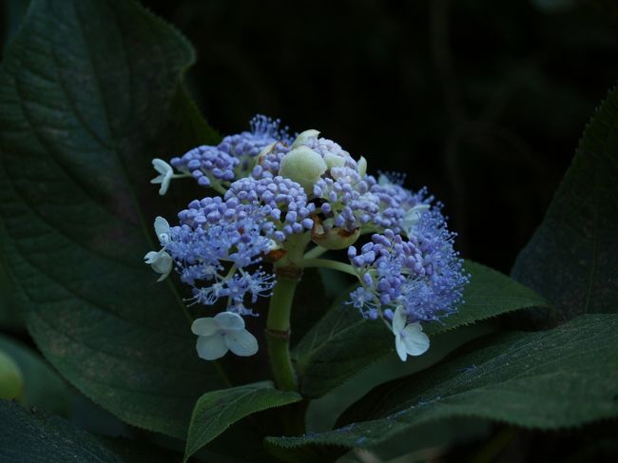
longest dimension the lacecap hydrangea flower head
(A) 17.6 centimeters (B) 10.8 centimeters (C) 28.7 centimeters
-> (B)
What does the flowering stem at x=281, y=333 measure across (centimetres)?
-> 0.8 centimeters.
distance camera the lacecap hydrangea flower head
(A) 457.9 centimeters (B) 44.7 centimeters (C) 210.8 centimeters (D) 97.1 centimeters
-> (B)
